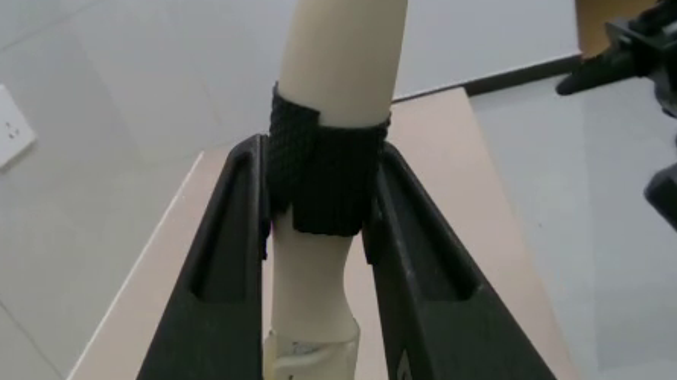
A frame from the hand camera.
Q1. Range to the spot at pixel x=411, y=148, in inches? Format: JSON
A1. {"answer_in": 35.9}

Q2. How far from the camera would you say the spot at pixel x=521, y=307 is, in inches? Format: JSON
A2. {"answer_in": 22.3}

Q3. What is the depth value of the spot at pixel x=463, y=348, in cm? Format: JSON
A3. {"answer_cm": 7.4}

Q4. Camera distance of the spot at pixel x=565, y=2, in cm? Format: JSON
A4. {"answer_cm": 232.7}

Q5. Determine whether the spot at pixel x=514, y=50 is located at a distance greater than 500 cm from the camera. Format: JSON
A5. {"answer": false}

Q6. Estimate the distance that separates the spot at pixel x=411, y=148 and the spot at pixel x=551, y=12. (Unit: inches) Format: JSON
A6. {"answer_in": 71.4}

